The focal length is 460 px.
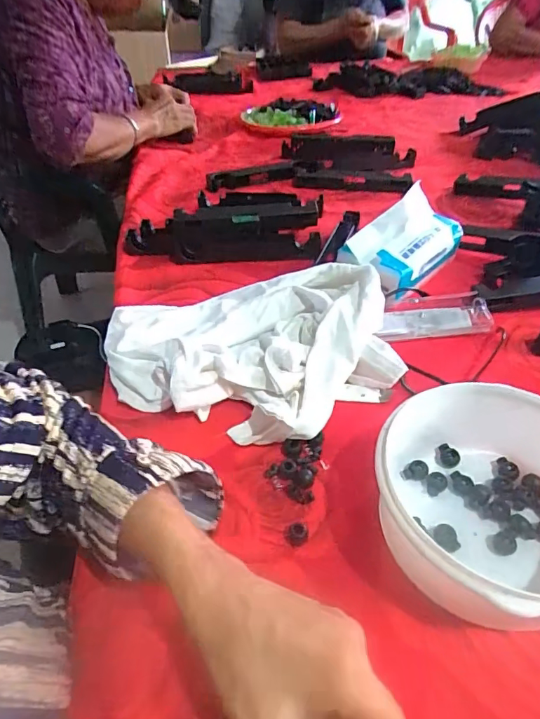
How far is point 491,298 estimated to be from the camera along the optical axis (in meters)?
0.528

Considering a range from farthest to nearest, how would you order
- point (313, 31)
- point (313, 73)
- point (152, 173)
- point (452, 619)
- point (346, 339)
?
point (313, 31) > point (313, 73) > point (152, 173) > point (346, 339) > point (452, 619)

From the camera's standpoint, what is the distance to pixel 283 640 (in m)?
0.222

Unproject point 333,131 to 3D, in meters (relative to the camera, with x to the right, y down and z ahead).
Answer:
(0.133, -0.478, 0.961)

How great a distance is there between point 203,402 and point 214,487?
0.090 metres

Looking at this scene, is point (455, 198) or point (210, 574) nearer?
point (210, 574)

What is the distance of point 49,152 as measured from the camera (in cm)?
76.6

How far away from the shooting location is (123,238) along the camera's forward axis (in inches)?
25.57

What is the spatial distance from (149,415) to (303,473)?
0.157 meters

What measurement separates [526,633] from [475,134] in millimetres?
931

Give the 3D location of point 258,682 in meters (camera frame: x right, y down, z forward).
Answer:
(-0.005, 0.152, 0.216)

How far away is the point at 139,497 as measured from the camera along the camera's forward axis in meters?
0.269

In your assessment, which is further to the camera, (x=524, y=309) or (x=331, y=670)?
(x=524, y=309)

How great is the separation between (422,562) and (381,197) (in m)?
0.614

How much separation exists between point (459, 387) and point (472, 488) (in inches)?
3.21

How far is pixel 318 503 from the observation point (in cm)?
36.6

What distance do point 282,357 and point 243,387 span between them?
0.155ft

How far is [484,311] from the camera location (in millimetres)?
510

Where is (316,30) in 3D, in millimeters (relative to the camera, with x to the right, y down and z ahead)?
(146, -1027, 1432)

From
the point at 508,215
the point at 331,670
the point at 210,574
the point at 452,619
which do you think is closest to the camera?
the point at 331,670

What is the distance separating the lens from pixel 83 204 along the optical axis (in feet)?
2.979

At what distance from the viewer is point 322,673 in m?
0.214

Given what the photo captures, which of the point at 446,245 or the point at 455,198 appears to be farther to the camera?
the point at 455,198
